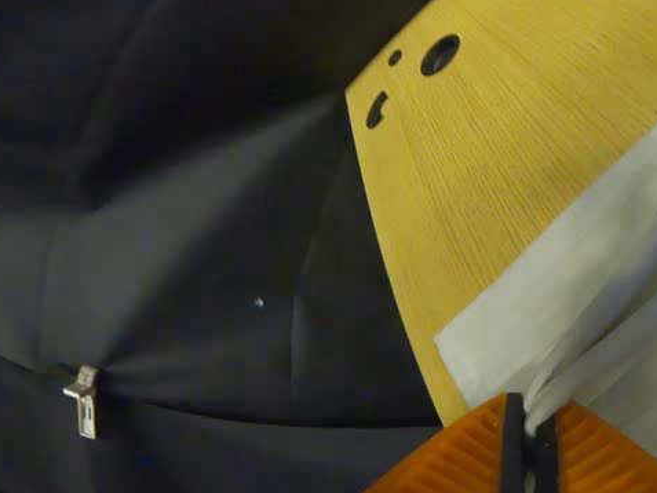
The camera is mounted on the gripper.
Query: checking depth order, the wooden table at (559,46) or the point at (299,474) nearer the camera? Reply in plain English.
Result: Out of the wooden table at (559,46) and the point at (299,474), closest to the camera is the wooden table at (559,46).
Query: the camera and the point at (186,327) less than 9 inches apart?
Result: No.
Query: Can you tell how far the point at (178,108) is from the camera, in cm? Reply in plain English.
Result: The depth of the point at (178,108) is 47.6 centimeters.
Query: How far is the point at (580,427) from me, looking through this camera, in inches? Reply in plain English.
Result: From the viewpoint of this photo, the point at (580,427) is 4.1 inches away.
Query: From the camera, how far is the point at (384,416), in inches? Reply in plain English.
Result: The estimated depth of the point at (384,416) from the camera is 21.9 inches.
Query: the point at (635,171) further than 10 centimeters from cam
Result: Yes.
